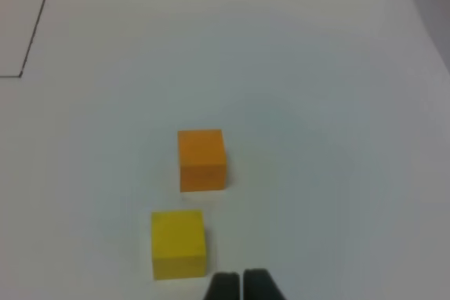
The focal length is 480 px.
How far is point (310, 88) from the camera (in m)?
0.54
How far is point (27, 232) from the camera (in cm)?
39.6
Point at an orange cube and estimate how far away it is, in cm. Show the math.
Location: (201, 159)
Edges: (200, 129), (204, 191)
Size in the image = √((204 − 200)² + (191 − 129)²) = 62 px
Physical size ≈ 5.6 cm
Depth = focal length × physical size ÷ size in the image = 480 × 5.6 ÷ 62 = 43.4 cm
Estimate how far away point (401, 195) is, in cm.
45.6
